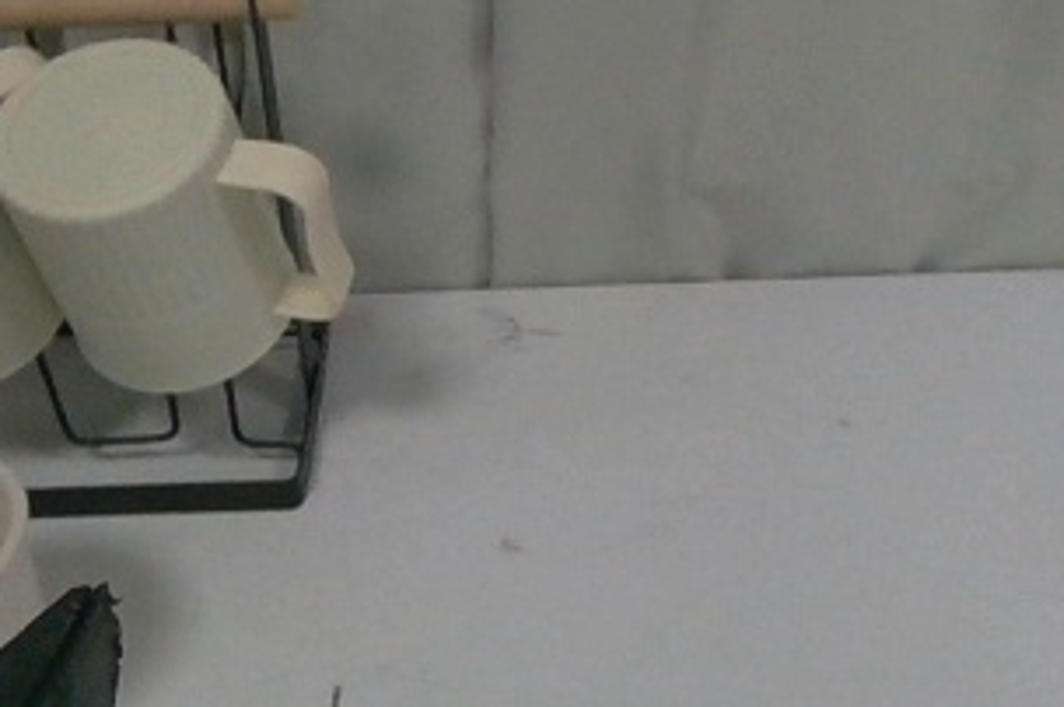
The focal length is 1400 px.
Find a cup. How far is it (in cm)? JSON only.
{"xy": [138, 194], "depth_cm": 41.2}
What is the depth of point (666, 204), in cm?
61.4
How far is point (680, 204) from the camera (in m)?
0.614
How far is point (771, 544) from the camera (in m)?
0.494
